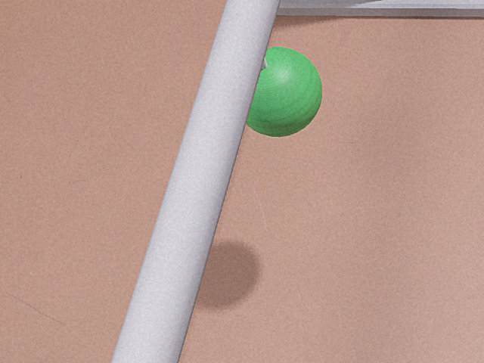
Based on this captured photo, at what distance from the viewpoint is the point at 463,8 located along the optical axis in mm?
520

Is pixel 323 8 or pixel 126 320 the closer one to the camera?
pixel 126 320

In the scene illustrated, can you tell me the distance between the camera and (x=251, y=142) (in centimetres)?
52.6

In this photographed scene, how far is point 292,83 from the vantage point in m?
0.337

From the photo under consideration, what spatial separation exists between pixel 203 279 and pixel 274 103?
0.178 meters

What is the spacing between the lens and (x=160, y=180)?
531 mm

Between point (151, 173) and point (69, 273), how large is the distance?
0.084 meters

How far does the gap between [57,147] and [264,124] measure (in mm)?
265

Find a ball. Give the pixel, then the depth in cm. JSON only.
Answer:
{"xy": [285, 94], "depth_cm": 33.7}

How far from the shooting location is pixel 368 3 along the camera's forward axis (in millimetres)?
541

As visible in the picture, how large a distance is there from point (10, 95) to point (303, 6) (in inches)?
9.07

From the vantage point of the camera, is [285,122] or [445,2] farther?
[445,2]

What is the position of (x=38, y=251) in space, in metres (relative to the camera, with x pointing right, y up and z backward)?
(-0.134, -0.046, -0.529)

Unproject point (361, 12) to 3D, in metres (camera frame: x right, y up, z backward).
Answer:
(0.081, 0.115, -0.548)

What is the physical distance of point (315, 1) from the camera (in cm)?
55.5

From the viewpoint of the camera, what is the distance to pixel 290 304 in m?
0.462

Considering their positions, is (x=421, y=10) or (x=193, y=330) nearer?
(x=193, y=330)

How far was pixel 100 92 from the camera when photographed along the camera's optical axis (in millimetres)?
585
